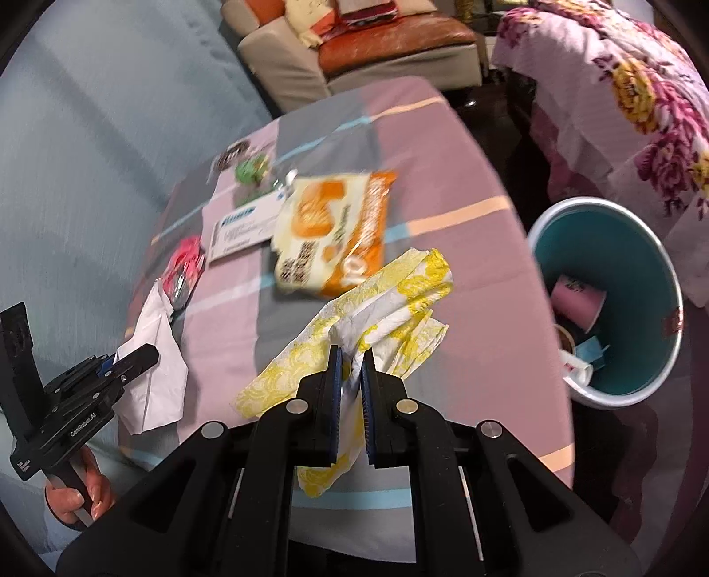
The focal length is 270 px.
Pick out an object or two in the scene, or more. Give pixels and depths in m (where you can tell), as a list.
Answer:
- pink cup (576, 301): 0.303 m
- teal bin (638, 248)
- yellow-and-white napkin (389, 301): 0.124 m
- tissue (166, 381): 0.181 m

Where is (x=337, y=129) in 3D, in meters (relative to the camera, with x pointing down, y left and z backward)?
(-0.224, 0.023, -0.338)

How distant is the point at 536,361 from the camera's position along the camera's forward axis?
0.15 metres

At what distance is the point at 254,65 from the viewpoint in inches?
29.21

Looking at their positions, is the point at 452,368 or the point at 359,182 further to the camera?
the point at 359,182

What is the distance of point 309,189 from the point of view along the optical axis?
0.817ft

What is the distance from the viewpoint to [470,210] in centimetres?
21.7

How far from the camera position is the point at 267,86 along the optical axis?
84.3 centimetres

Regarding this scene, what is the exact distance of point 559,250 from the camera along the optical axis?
11.53 inches

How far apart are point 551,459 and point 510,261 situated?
0.15 m

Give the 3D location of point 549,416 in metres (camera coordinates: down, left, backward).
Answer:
(0.086, -0.131, -0.133)

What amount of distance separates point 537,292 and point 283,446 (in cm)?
19.3

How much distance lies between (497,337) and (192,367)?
30.2 cm

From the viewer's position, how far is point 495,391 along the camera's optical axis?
0.510 feet

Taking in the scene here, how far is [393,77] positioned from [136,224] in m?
1.01

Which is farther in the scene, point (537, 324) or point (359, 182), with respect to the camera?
point (359, 182)

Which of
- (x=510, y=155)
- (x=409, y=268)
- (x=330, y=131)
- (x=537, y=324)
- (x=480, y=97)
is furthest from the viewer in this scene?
(x=480, y=97)

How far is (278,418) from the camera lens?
68 mm
